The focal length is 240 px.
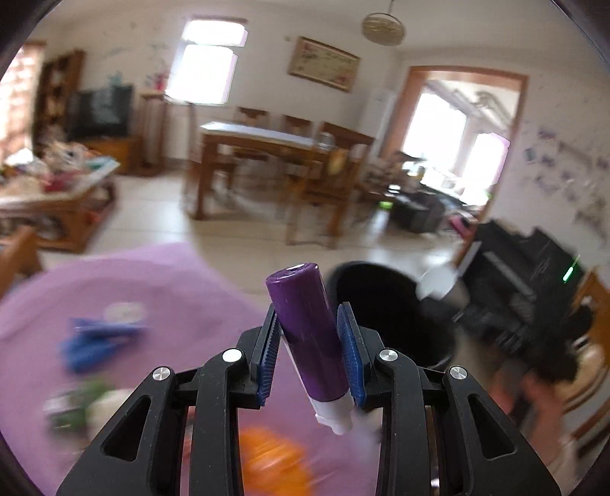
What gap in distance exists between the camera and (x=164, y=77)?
6.031 feet

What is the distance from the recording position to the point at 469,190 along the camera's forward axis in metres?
3.329

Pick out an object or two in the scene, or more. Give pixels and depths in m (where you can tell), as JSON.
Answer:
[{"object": "white cap", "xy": [334, 412], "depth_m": 0.108}, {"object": "purple tablecloth", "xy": [160, 290], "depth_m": 0.303}, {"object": "bin", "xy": [385, 301], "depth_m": 0.482}, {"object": "cluttered coffee table", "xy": [59, 195]}, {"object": "blue wrapper", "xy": [99, 344]}]

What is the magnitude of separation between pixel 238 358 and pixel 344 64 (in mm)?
3732

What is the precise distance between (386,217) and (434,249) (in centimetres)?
75.9

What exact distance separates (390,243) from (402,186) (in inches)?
26.88

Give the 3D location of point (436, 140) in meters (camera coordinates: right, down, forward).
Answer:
(2.266, -1.997, 3.250)

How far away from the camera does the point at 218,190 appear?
2429mm

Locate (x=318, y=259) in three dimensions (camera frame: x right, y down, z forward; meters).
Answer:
(0.100, 0.026, 1.812)

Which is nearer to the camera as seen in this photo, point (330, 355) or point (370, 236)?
point (330, 355)

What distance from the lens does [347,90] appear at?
2762 millimetres

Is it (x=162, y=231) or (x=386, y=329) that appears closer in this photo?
(x=386, y=329)

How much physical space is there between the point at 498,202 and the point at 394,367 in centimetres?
219.0

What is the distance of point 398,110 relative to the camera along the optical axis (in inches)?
110.39

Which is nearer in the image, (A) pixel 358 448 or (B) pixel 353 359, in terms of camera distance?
(B) pixel 353 359

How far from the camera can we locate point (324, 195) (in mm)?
1811

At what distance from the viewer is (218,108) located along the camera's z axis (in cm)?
255.7

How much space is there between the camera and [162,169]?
258.6 cm
